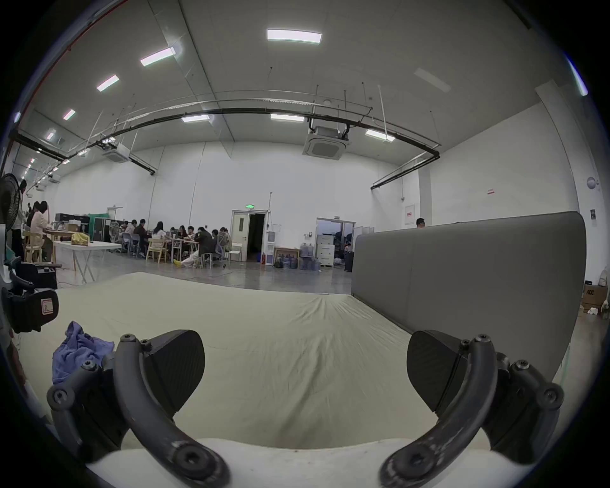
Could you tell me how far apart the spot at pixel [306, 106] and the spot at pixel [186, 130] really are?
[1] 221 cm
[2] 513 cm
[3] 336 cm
[2] 513 cm
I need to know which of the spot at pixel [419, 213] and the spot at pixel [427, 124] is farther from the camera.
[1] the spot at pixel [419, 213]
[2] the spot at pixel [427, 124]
[1] the spot at pixel [419, 213]
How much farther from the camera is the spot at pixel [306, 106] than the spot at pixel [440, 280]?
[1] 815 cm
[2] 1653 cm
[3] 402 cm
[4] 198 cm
[3] 402 cm
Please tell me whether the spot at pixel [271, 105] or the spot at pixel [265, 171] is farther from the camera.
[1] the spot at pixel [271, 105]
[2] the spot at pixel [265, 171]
[2] the spot at pixel [265, 171]
